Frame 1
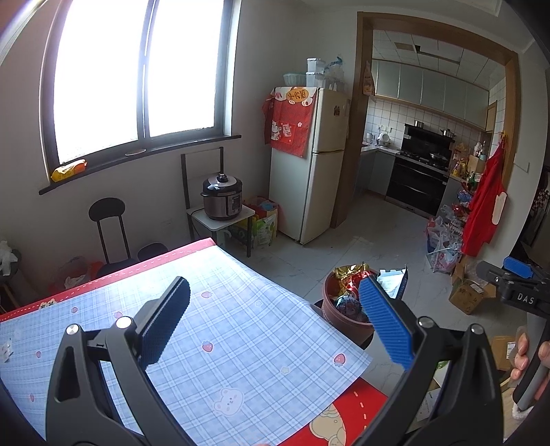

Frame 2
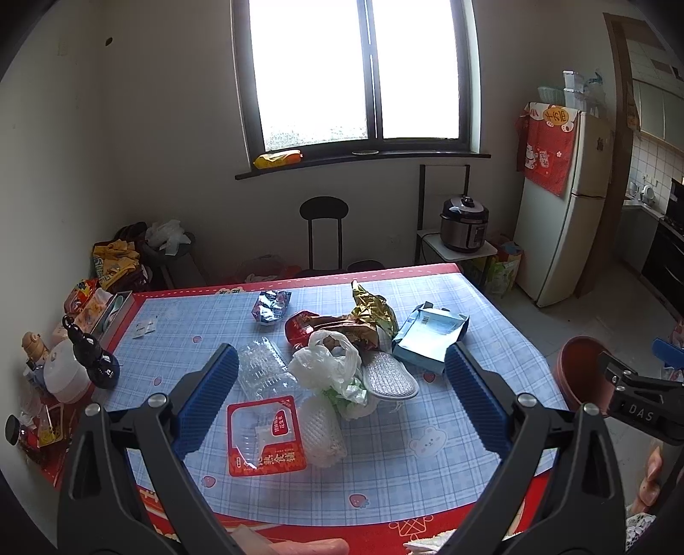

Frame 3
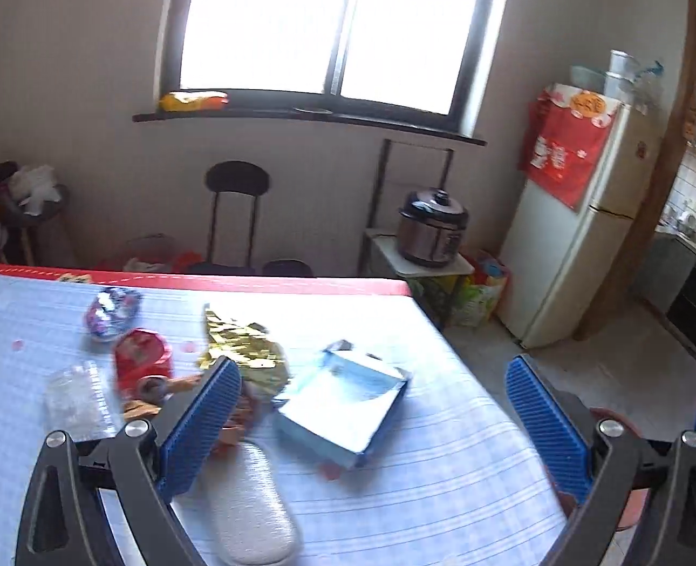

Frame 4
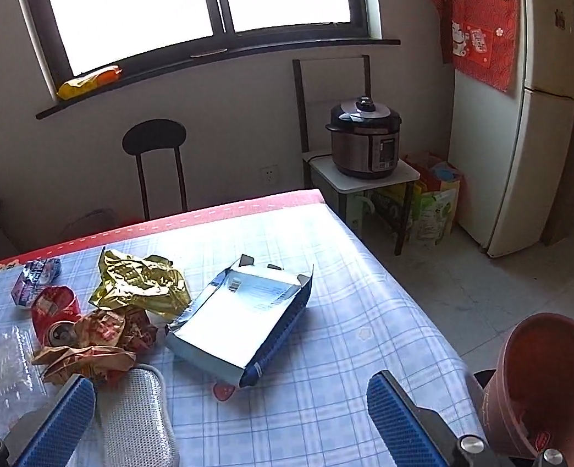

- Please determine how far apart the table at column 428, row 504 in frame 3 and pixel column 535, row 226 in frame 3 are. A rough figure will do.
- It comes to 1.5 m.
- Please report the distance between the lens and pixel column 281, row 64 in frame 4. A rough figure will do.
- Around 1.3 m.
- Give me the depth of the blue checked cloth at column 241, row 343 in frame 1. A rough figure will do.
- Roughly 0.4 m from the viewpoint.
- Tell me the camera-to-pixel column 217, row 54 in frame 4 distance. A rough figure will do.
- It's roughly 1.2 m from the lens.
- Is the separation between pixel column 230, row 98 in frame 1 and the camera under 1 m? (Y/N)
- N.
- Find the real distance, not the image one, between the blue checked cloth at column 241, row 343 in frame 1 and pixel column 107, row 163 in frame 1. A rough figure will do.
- About 1.2 m apart.
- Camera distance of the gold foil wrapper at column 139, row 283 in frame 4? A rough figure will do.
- I'd estimate 0.4 m.
